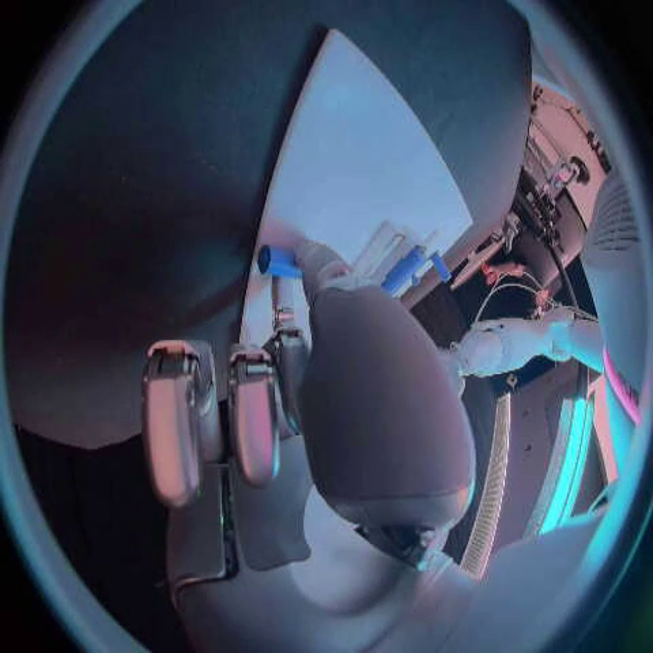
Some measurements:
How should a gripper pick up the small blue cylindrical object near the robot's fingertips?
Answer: Close the fingers gently around its sides and lift it slowly so it doesn't roll or slip.
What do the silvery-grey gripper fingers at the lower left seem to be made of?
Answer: Metal or hard plastic
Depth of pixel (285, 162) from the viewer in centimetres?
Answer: roughly 7cm
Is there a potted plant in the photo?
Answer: No, there is no potted plant in view.
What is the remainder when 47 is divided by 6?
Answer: Five
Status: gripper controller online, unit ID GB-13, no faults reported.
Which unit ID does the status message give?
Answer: The unit ID is GB-13.
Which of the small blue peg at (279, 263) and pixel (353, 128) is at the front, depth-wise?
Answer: pixel (353, 128)
